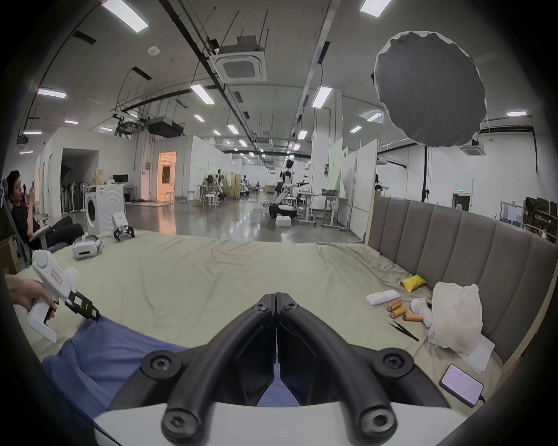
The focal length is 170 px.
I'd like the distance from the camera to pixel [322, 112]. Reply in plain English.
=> It's 5.22m away.
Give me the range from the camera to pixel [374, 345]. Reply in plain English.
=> I'd say 0.29m.
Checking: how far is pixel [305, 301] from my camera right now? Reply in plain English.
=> 0.48m from the camera.
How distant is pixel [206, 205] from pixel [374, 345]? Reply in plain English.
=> Around 6.04m.
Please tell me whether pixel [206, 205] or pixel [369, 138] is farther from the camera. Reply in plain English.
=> Pixel [369, 138] is further away.
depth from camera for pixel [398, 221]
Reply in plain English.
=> 0.74m from the camera.
